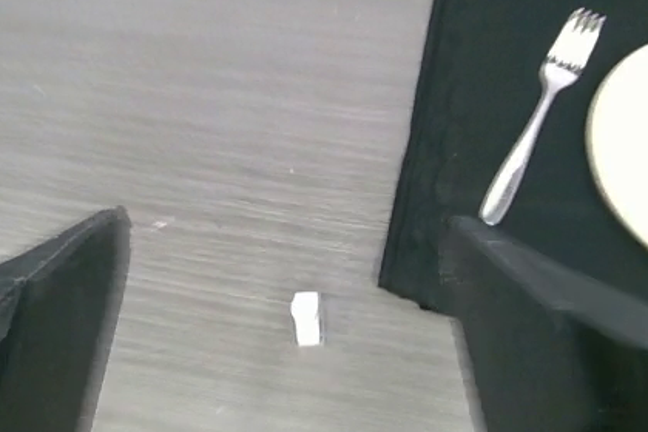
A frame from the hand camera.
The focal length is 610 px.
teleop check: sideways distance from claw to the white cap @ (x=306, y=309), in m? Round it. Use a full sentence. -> The left-right offset of the white cap @ (x=306, y=309) with respect to the end effector is 0.01m right.
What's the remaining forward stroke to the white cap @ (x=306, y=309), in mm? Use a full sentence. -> The axial distance from the jaws to the white cap @ (x=306, y=309) is 93mm.
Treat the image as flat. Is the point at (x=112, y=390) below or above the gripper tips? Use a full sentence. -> In the image, the point at (x=112, y=390) is below the gripper tips.
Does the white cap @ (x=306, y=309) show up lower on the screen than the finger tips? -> Yes.
